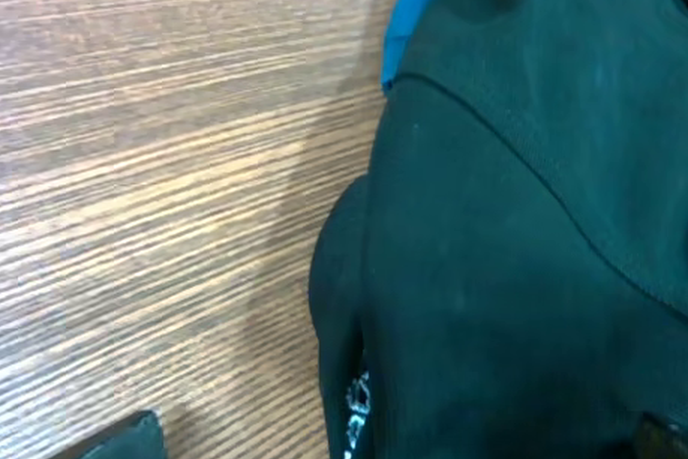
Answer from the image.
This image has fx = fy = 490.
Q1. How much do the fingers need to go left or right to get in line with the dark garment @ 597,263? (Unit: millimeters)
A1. For the dark garment @ 597,263: 59 mm to the right.

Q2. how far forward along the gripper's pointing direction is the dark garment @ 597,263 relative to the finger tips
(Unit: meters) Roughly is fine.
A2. Something like 0.06 m.

